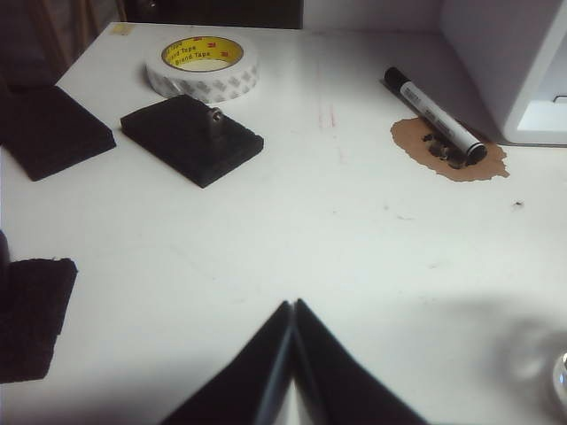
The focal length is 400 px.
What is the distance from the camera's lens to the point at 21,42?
155.2cm

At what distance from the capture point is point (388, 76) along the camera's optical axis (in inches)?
16.56

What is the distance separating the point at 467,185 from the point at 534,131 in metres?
0.088

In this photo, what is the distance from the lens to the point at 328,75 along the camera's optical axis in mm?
441

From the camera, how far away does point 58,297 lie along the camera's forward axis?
0.237 meters

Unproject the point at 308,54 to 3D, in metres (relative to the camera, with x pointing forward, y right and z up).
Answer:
(0.476, 0.021, 0.188)

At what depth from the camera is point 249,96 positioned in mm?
409

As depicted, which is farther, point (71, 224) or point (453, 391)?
point (71, 224)

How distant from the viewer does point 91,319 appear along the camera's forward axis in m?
0.236

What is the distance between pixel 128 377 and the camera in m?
0.213

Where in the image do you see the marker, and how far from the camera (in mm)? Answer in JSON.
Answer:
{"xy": [434, 116], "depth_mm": 371}

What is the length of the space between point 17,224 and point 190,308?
149mm

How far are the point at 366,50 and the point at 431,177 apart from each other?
23.2 cm

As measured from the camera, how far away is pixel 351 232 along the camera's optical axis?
28.2 centimetres

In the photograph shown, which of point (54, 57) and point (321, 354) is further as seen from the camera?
point (54, 57)

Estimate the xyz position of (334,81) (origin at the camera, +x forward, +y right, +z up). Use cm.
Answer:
(43.4, 4.7, 14.3)

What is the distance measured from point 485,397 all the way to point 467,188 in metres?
0.163

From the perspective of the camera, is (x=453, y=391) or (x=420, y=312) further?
(x=420, y=312)
